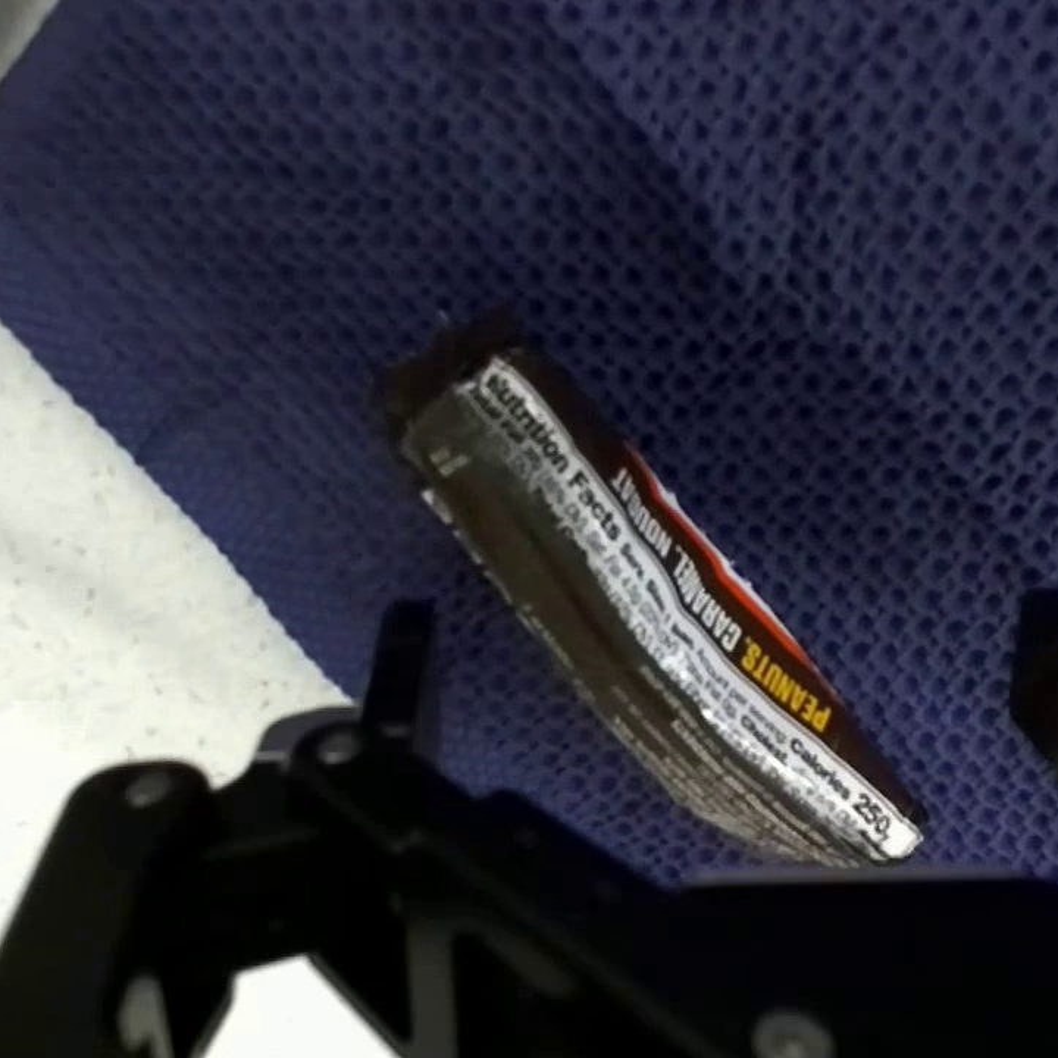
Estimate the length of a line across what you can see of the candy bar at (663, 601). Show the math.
Actual size ≈ 3.4 cm
Edges: (570, 681), (720, 554)
Apparent size = √((720 - 570)² + (681 - 554)²) = 197 px
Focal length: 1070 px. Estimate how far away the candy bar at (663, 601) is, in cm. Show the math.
Depth = focal length · actual size / apparent size = 1070 · 3.4 / 197 = 18.5 cm
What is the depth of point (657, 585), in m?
0.173
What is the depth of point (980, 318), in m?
0.168
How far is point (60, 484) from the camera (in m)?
0.218
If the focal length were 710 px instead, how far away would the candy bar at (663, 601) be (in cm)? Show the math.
Depth = focal length · actual size / apparent size = 710 · 3.4 / 197 = 12.3 cm
